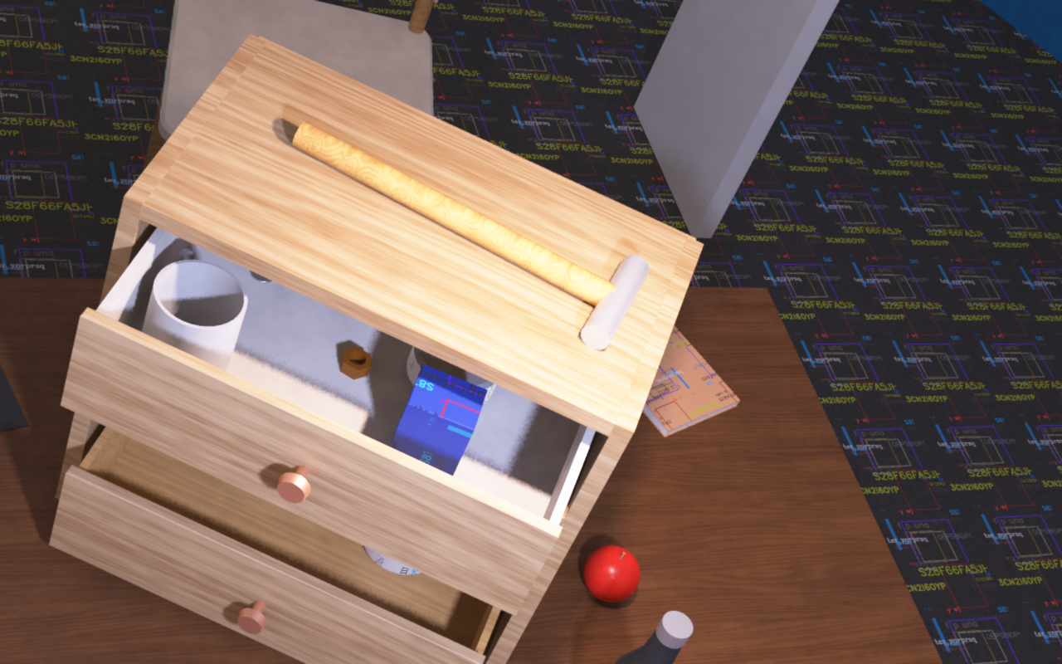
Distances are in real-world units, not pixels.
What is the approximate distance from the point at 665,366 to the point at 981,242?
6.762 ft

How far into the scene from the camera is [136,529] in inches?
69.85

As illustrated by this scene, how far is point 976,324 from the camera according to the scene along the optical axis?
12.980ft

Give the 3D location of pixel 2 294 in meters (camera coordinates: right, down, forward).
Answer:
(-0.573, -0.041, 2.047)

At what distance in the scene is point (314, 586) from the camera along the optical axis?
1752 mm

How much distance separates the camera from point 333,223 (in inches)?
65.35

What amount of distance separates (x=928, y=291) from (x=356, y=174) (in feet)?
8.176

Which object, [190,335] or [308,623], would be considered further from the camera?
[308,623]

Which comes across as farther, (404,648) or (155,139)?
(155,139)

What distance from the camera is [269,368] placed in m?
1.702

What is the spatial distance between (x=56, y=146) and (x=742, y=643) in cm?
190.8

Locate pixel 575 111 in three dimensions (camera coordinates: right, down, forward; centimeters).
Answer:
(9.4, -46.8, 401.3)

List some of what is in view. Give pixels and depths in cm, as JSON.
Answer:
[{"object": "box", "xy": [438, 419], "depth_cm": 162.2}, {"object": "nut", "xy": [353, 368], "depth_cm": 171.6}]

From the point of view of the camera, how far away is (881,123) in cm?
434.8

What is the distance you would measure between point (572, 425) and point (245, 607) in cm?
35.9

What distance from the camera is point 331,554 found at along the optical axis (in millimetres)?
1926

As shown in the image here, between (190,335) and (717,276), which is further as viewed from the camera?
(717,276)

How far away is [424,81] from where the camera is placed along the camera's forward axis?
10.395ft
